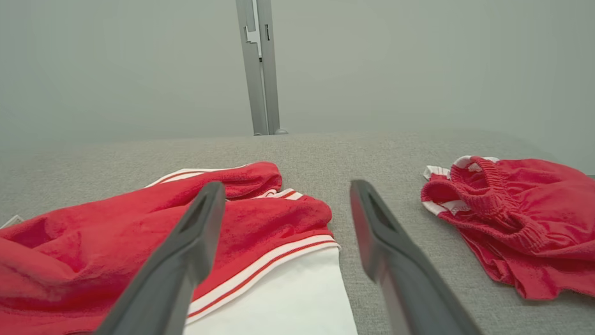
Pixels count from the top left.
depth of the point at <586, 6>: 0.692 m.
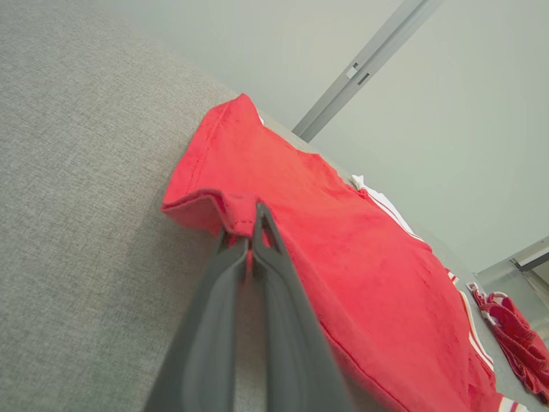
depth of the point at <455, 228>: 1.086 m.
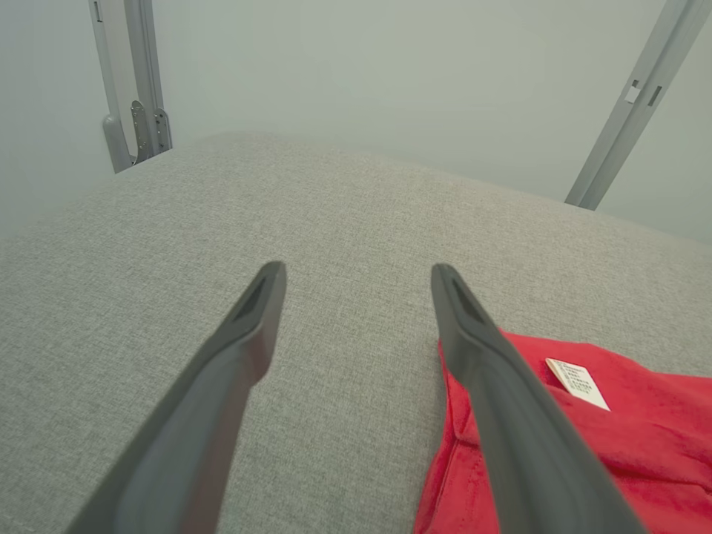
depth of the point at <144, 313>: 0.225 m.
